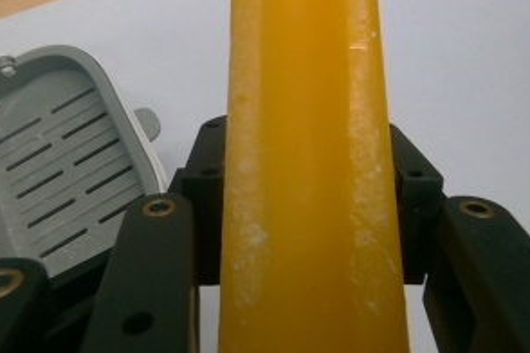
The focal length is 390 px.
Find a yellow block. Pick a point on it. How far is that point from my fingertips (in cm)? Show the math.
Where the fingertips would meet: pixel (287, 139), depth ≈ 10.8 cm
Yellow block: pixel (310, 278), depth ≈ 6.9 cm
Ahead = object depth - fingertip depth = 6.9 - 10.8 = -3.9 cm
Right of the fingertips ≈ 0.2 cm
Down from the fingertips ≈ 2.6 cm
Total distance = √(ahead² + right² + down²) = √((-3.9)² + 0.2² + 2.6²) = 4.7 cm
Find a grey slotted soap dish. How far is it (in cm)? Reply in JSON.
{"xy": [40, 157], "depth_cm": 19.5}
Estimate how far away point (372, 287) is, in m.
0.07
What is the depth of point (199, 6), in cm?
28.8
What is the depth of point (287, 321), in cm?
6.7
